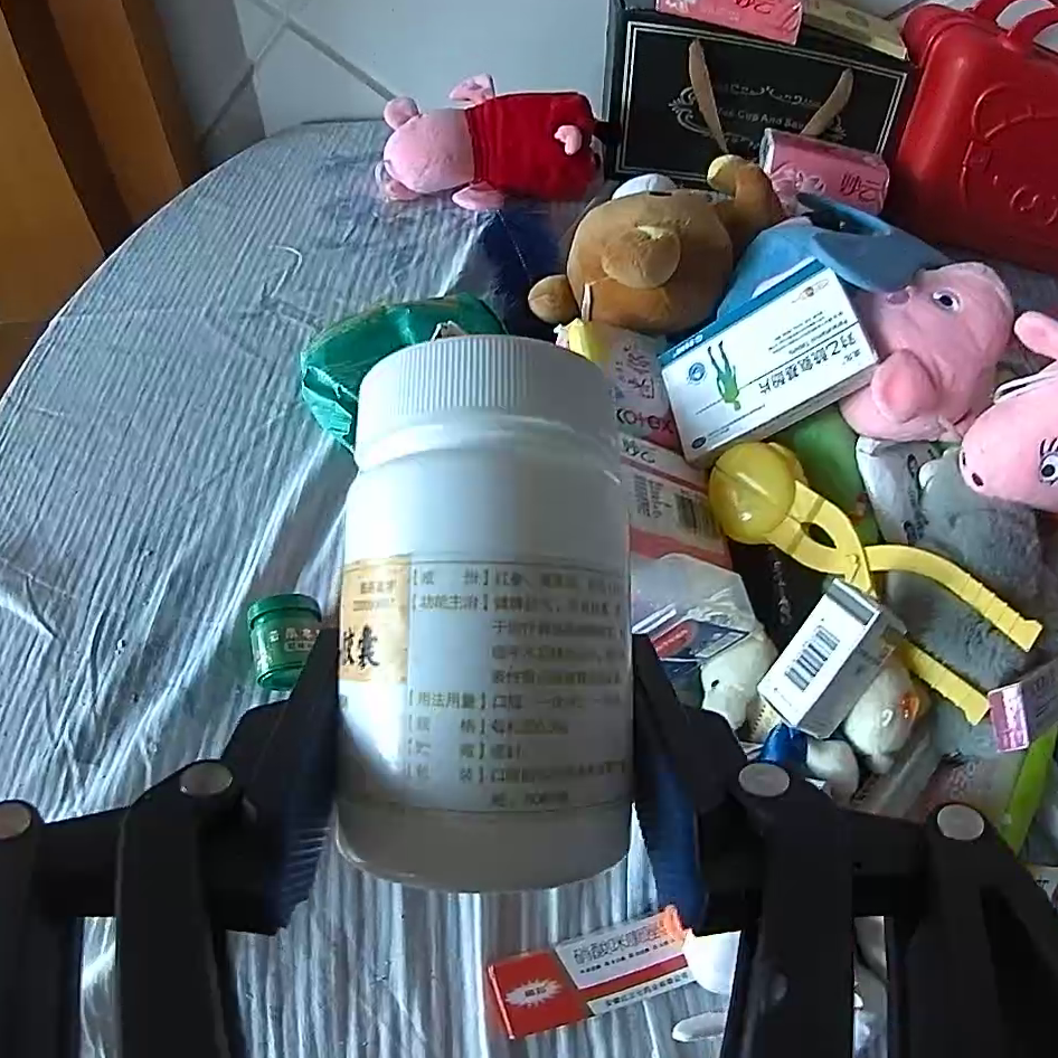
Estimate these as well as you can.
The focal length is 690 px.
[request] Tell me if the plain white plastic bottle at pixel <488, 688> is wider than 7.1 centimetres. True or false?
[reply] False.
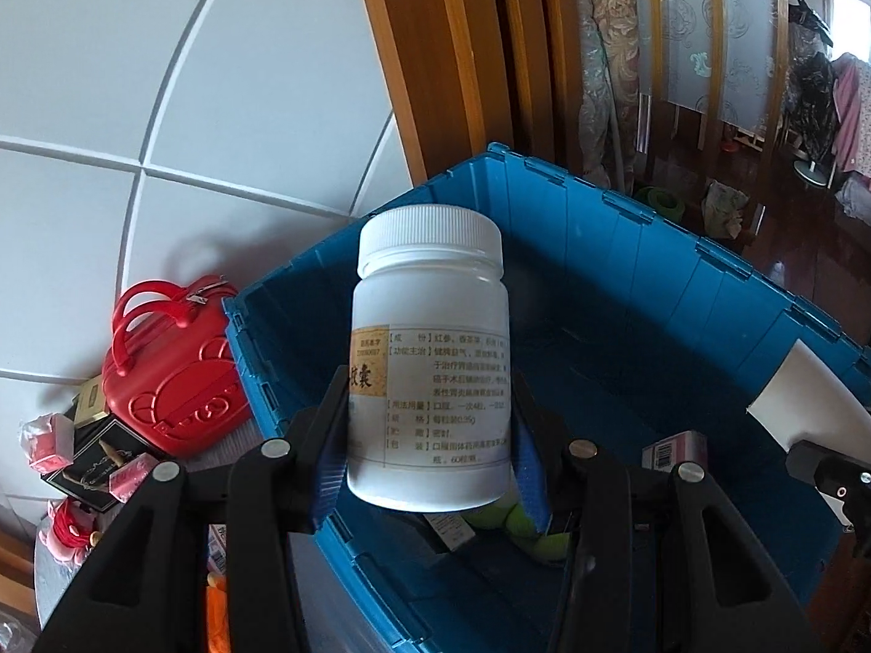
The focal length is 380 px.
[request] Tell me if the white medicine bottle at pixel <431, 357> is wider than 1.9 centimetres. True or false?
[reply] True.
